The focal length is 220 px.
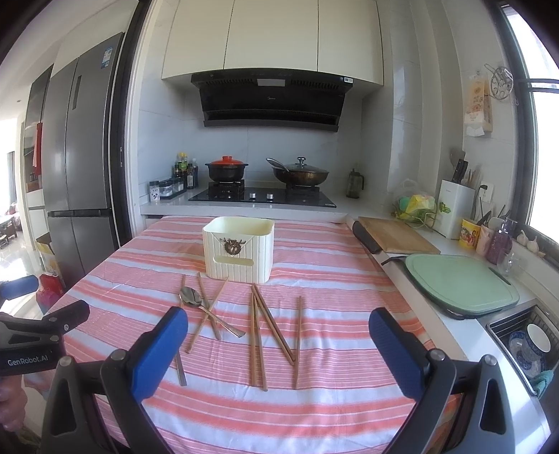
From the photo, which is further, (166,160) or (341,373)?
(166,160)

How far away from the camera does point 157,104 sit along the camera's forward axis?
3.166 feet

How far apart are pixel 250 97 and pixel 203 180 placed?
26.17 inches

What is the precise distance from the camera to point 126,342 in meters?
0.28

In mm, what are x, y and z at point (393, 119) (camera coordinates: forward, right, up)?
(903, 567, 548)

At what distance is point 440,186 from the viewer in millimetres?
829

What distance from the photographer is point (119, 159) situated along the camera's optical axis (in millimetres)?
803

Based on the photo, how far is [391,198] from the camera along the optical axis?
1.03 meters

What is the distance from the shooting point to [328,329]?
0.37 m

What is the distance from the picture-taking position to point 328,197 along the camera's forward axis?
130.6 centimetres

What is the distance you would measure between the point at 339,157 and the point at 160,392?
153.6 centimetres

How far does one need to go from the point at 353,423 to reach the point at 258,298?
1.044ft

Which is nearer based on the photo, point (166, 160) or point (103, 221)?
point (103, 221)

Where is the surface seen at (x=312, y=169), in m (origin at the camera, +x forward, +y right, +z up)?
(1.154, 0.179, 0.314)

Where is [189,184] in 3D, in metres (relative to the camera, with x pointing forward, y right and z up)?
(1.366, -0.602, 0.293)

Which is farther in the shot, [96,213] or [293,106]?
[293,106]

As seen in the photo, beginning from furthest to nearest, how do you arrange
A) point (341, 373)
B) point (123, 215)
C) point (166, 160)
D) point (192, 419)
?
point (166, 160), point (123, 215), point (341, 373), point (192, 419)

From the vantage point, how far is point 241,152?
56.45 inches

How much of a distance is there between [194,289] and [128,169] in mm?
774

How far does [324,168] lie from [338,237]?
783 millimetres

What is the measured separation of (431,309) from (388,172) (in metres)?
0.84

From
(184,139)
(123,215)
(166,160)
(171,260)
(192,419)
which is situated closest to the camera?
(192,419)

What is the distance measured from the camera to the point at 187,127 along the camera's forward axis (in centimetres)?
136.1
